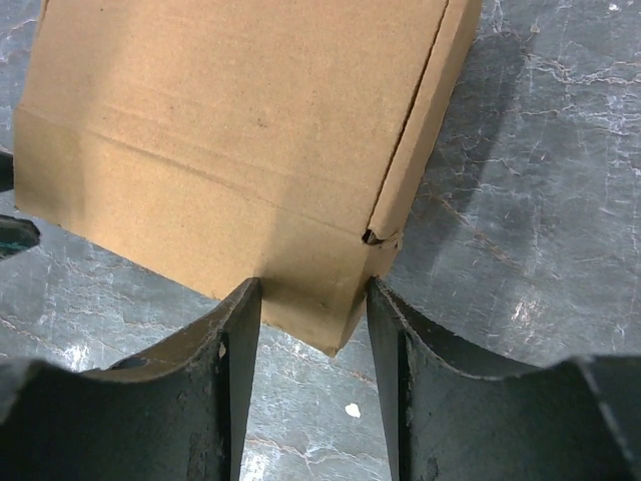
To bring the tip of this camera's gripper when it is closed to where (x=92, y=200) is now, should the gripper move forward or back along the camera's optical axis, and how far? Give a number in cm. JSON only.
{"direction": "forward", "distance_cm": 2.5}

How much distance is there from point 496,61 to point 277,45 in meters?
0.090

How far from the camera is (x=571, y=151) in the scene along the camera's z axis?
0.149 meters

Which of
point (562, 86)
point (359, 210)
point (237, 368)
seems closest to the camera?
point (237, 368)

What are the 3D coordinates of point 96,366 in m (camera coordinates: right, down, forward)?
(-0.141, 0.080, 0.247)

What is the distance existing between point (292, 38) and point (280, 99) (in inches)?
0.85

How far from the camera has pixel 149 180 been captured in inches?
6.25

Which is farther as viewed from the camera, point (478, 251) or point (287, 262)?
point (478, 251)

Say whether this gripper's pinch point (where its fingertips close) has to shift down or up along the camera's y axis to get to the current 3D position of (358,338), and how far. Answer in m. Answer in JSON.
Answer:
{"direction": "down", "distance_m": 0.027}

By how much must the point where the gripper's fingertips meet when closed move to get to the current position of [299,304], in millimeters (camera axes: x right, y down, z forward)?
(-5, 5, -6)

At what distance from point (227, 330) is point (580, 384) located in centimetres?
7.7

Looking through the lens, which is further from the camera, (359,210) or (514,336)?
(514,336)

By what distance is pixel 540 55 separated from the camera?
0.502 feet

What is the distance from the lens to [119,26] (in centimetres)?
16.1

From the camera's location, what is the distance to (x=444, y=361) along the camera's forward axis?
74 millimetres

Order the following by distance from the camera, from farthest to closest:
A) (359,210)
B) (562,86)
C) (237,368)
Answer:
(562,86), (359,210), (237,368)

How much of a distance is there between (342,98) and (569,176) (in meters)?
0.093

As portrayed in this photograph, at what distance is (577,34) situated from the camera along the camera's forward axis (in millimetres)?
148

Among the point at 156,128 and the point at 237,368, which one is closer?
the point at 237,368

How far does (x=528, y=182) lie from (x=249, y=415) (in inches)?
6.76

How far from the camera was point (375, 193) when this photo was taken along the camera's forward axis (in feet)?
0.412

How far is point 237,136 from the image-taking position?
143 millimetres

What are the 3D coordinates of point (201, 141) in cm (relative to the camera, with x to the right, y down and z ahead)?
(-4.4, -3.8, 14.8)

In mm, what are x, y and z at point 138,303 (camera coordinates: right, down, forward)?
(-108, 37, 234)

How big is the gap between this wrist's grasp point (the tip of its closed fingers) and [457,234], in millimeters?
66

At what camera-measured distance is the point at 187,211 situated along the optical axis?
0.507 ft

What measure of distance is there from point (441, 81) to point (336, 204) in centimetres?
5.1
